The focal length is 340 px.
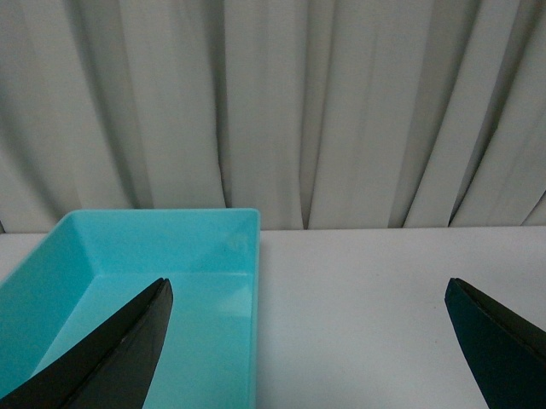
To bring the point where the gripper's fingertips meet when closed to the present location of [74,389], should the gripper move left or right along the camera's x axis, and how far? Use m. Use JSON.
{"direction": "left", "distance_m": 0.044}

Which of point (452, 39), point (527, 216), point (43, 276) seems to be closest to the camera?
point (43, 276)

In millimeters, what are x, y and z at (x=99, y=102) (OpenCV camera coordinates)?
(-228, -140, 444)

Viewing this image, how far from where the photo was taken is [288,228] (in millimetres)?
578

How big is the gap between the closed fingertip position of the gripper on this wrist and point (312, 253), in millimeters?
430

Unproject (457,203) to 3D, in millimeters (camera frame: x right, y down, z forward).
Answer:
(312, -11, 572)

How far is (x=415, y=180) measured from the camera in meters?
0.54

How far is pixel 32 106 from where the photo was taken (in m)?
0.46

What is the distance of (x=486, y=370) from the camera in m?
0.08

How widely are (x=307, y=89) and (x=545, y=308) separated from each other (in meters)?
0.42

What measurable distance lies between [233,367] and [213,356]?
2.6 centimetres

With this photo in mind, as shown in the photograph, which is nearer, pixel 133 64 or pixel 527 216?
pixel 133 64

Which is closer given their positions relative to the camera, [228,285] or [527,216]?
[228,285]

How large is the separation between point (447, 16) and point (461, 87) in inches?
3.46

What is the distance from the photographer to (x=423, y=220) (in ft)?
1.90

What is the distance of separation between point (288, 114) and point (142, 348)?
40.8 centimetres

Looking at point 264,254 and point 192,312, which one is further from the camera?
point 264,254

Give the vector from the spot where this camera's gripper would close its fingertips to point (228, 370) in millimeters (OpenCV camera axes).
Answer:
(-55, 146, 250)

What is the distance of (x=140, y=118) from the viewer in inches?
17.68

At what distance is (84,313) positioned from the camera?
0.42 m

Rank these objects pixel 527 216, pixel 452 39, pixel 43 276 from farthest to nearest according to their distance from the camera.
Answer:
pixel 527 216 > pixel 452 39 > pixel 43 276

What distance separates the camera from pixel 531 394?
72mm

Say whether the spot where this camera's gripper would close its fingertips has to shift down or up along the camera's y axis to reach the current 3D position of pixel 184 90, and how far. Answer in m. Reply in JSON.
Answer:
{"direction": "up", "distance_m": 0.172}

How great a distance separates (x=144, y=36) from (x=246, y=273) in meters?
0.32

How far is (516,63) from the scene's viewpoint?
0.45 meters

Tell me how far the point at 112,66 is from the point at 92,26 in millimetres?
46

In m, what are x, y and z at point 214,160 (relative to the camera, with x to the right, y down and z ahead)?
(-0.084, -0.071, 0.493)
